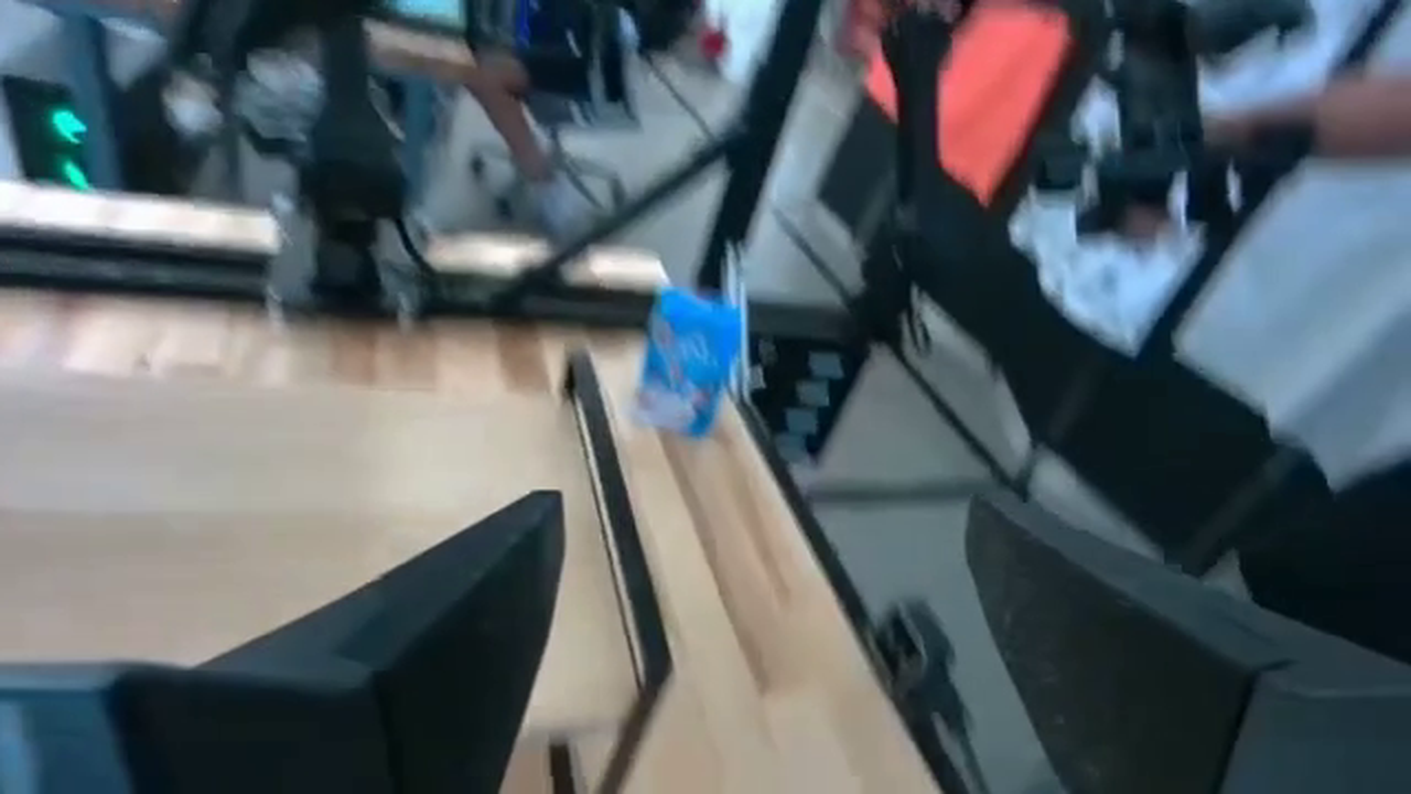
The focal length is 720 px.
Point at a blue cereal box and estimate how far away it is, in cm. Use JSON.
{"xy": [697, 323], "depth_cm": 59.9}
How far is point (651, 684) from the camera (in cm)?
28.0
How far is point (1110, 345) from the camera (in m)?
2.39
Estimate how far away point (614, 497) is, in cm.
35.7
